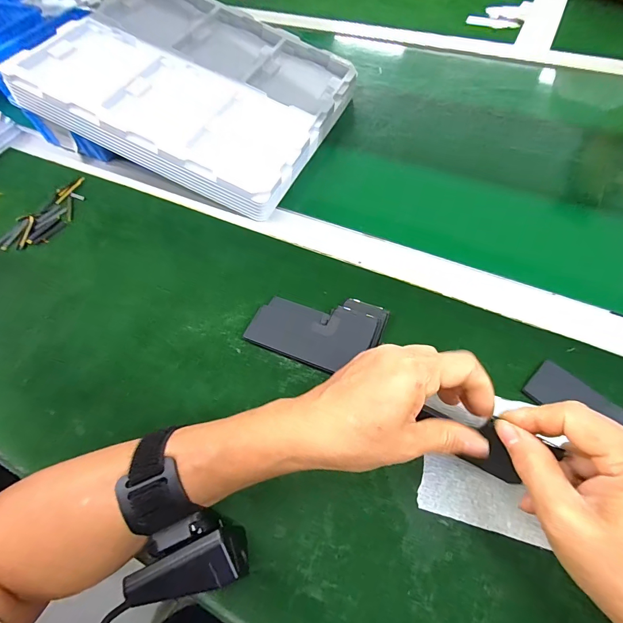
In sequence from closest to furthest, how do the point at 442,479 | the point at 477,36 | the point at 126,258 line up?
the point at 442,479 < the point at 126,258 < the point at 477,36

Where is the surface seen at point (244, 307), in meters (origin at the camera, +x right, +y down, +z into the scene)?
(-0.065, -0.003, 0.355)

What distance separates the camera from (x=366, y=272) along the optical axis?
1.201 feet

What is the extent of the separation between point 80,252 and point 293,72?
0.35 metres

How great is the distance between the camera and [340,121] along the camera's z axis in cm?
52.1

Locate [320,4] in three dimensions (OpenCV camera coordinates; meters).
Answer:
(0.017, -0.580, 0.717)

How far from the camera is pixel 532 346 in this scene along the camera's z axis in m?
0.31

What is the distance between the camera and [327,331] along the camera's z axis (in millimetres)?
321

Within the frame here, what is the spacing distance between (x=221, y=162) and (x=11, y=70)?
244mm

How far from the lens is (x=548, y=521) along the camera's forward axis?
17.2 centimetres

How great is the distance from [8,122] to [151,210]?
11.44 inches

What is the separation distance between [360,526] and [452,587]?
0.217ft

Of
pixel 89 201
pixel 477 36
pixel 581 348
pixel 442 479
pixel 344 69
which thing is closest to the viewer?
pixel 442 479

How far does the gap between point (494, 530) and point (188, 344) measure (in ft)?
0.93

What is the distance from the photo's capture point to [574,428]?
7.07 inches

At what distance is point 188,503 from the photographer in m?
0.21

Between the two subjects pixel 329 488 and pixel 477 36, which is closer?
pixel 329 488

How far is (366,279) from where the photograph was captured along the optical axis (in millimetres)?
362

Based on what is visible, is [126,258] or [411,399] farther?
[126,258]

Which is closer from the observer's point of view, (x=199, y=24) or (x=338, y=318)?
(x=338, y=318)

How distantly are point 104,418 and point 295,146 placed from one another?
0.34 m

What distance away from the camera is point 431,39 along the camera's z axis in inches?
23.43

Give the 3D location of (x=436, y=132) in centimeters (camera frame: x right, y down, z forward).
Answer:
(16.3, -23.2, 48.0)
